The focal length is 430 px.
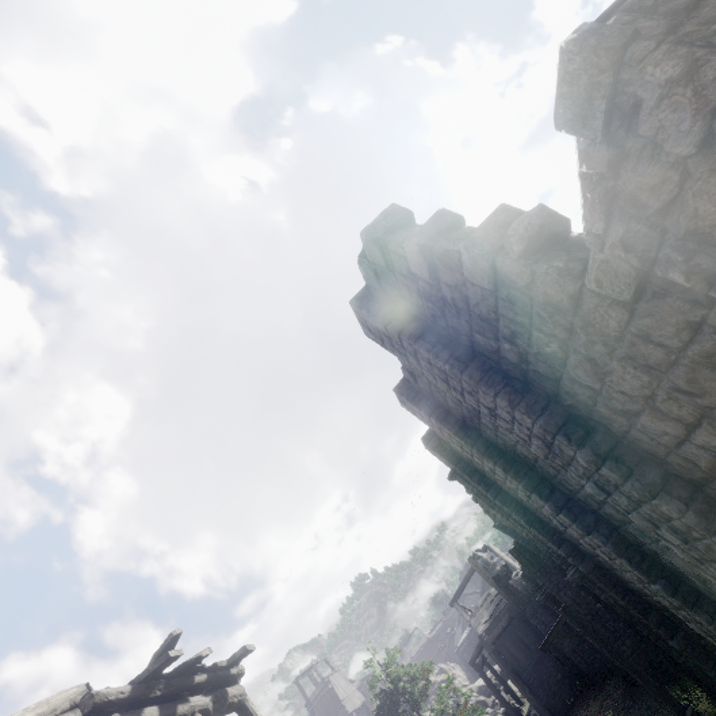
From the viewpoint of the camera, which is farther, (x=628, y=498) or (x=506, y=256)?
(x=628, y=498)

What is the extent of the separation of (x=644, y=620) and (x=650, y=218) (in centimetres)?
1410

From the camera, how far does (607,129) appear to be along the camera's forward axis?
221cm

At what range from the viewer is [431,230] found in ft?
18.3

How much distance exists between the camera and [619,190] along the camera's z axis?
244cm

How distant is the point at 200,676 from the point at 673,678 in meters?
16.7

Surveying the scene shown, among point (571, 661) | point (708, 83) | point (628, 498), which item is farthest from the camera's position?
point (571, 661)

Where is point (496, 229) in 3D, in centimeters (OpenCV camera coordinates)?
(153, -142, 468)

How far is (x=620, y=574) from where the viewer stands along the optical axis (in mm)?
11591

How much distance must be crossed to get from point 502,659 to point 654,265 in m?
30.0

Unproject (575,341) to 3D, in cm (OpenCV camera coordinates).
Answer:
(239, -19, 463)

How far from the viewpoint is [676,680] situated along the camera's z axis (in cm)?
1556

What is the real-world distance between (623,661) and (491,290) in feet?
43.8

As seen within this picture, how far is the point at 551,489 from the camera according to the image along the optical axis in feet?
31.2

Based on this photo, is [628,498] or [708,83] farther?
[628,498]

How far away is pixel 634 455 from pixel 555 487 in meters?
4.32

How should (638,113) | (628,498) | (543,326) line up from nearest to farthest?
(638,113) → (543,326) → (628,498)

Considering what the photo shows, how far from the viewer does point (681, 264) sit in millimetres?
2518

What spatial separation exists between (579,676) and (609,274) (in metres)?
29.2

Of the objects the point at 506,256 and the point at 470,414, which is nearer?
the point at 506,256

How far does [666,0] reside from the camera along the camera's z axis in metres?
2.01

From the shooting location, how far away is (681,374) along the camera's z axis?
3830 mm

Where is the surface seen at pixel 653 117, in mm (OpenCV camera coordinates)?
(1428, -1165, 2019)
